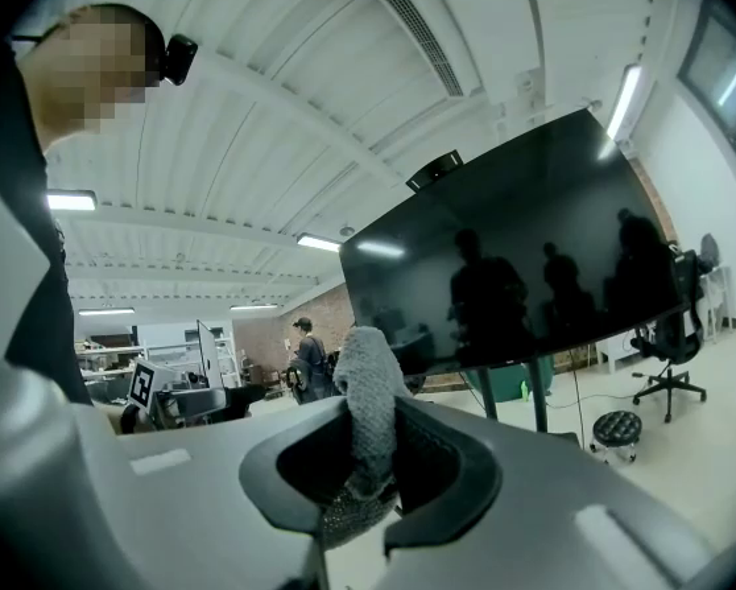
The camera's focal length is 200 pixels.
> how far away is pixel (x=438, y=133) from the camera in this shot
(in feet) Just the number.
5.4
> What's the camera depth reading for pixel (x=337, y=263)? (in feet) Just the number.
14.0
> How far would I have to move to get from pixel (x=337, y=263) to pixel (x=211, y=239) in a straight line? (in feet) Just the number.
8.0
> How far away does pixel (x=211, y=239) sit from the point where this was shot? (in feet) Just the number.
7.6
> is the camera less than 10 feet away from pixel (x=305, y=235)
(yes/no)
Yes
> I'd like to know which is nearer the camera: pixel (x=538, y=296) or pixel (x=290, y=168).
pixel (x=538, y=296)
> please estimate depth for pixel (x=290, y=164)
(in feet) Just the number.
5.5
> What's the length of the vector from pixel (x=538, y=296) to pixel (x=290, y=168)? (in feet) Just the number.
7.1
